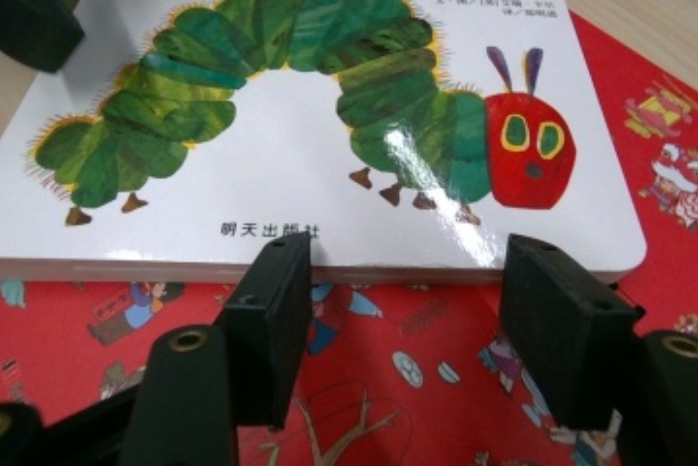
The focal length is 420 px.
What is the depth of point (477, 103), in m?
0.122
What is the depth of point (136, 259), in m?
0.093
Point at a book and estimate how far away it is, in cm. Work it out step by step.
Location: (241, 131)
Edge pixels: (0, 141), (609, 141)
Apparent size = 609 - 0 = 609 px
Physical size ~ 16.2 cm
Depth = focal length * physical size / apparent size = 420 * 16.2 / 609 = 11.2 cm
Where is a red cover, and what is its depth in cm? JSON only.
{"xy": [415, 395], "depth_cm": 10.1}
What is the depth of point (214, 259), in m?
0.093
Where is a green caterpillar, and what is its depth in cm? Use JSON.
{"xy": [359, 41], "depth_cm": 13.8}
